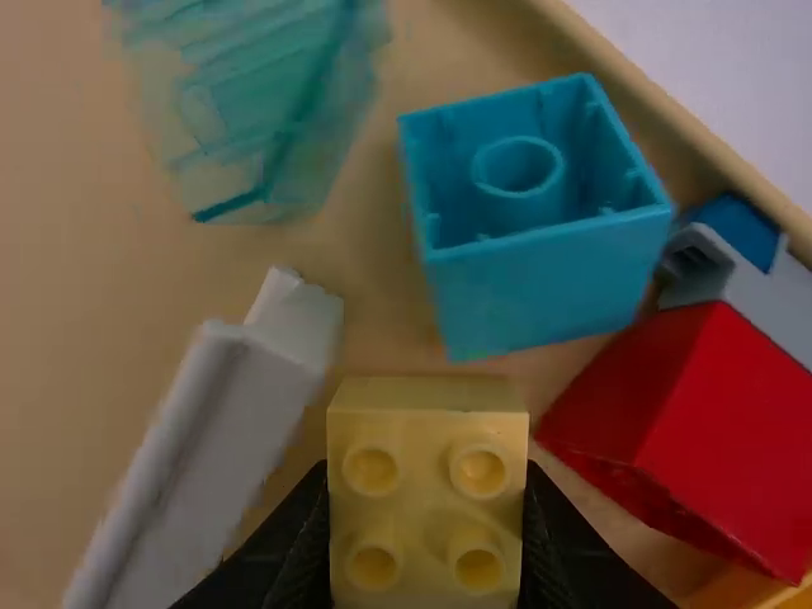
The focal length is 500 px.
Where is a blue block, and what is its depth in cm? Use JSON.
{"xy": [546, 281], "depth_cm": 7.0}
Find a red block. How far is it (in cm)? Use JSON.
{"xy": [673, 433], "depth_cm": 7.0}
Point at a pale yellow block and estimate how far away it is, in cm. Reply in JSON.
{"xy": [428, 476], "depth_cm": 7.8}
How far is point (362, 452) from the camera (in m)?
0.078
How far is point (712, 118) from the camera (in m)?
0.090
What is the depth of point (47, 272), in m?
0.097
